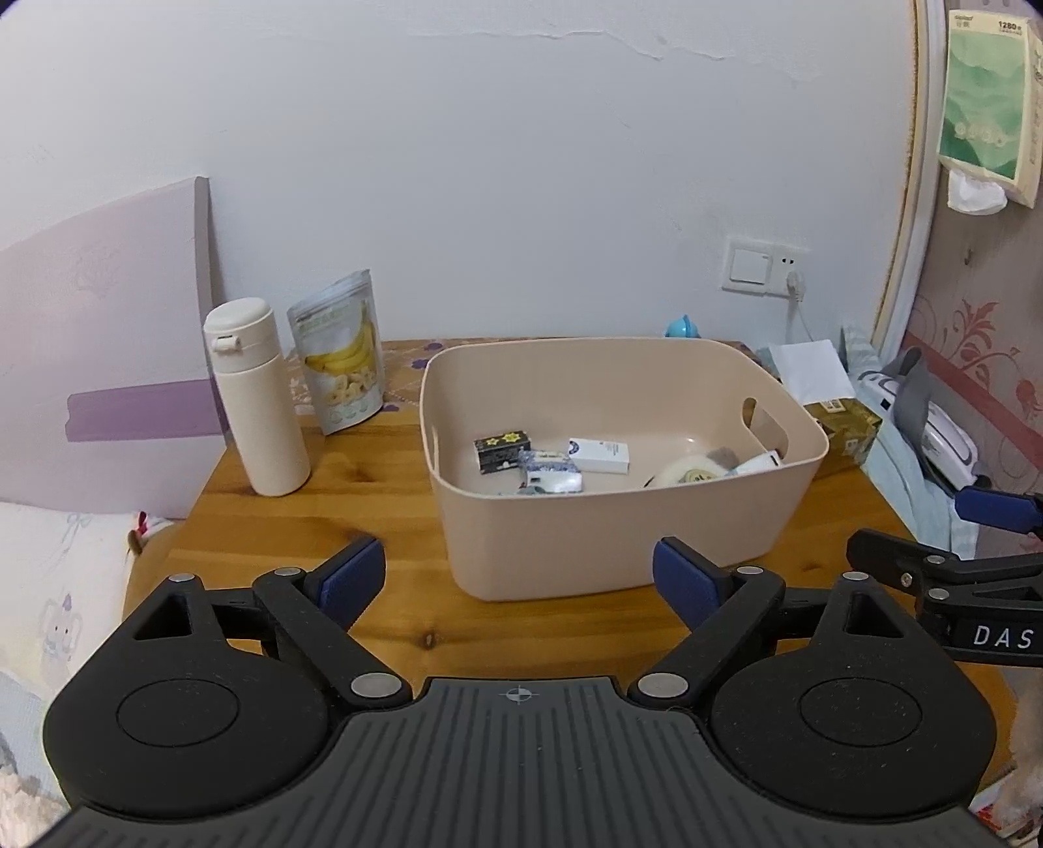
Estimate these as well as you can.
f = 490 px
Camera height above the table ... 30.0 centimeters
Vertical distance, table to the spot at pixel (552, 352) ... 10.6 centimeters
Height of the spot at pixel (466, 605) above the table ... 0.0 centimeters
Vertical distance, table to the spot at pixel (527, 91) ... 36.1 centimeters
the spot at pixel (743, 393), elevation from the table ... 8.6 centimeters
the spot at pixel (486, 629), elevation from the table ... 0.0 centimeters
